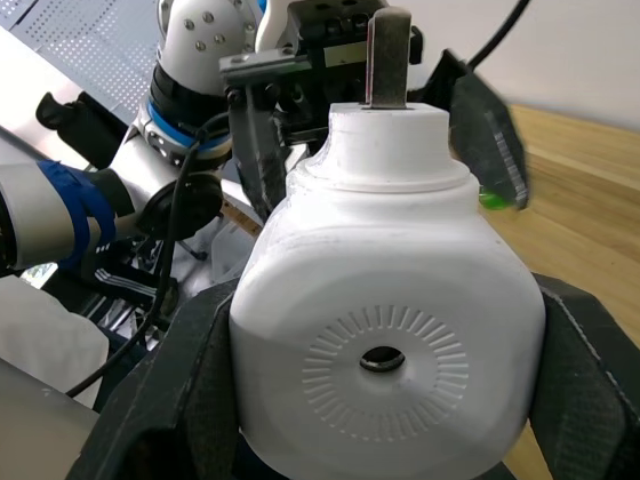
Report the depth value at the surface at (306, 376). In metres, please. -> The surface at (306, 376) sits about 0.080 m away.
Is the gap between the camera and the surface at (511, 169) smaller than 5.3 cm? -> Nope
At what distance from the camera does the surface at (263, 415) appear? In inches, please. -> About 3.3 in from the camera.
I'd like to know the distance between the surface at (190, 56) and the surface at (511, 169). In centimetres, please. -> Somewhere around 20.1 cm.
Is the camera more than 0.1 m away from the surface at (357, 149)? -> Nope
